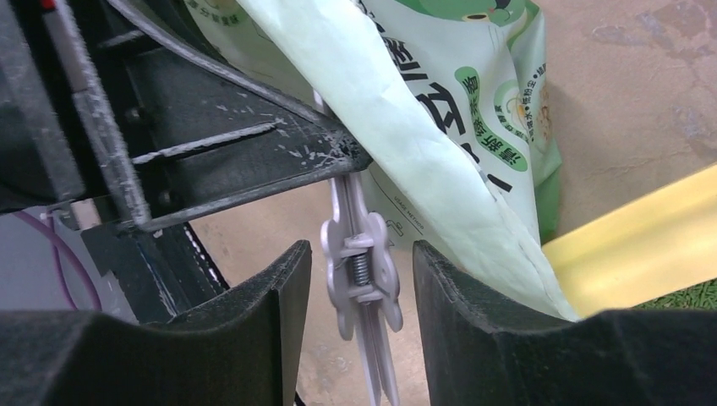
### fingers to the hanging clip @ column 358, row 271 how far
roughly 0.014 m

